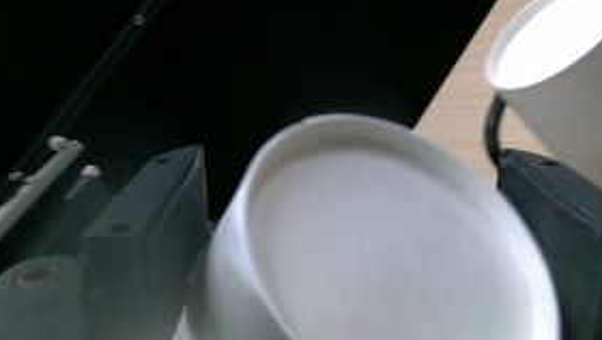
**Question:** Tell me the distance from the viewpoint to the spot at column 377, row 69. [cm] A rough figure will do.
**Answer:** 118 cm

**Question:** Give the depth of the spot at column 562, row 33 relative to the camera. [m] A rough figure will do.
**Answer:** 0.15 m

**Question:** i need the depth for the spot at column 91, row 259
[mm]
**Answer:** 64 mm

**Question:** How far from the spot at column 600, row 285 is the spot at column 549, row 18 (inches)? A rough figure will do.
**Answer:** 5 in

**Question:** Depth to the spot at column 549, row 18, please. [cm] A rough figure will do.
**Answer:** 16 cm

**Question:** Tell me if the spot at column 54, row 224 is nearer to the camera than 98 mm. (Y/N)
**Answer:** N

